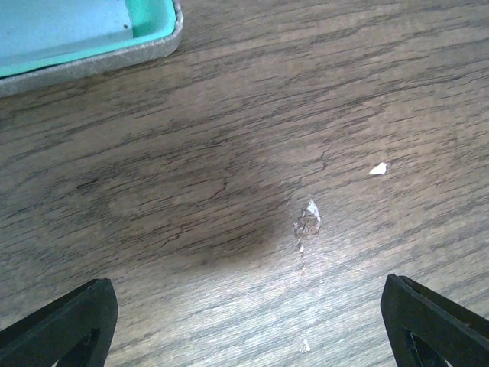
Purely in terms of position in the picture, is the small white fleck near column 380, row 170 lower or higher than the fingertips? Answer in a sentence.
The small white fleck near column 380, row 170 is higher in the picture.
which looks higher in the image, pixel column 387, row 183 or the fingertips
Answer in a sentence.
Pixel column 387, row 183 is higher in the image.
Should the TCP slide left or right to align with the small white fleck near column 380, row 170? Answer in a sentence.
I'm going with right.
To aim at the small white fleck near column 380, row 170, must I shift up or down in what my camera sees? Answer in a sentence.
Go up to aim at the small white fleck near column 380, row 170.
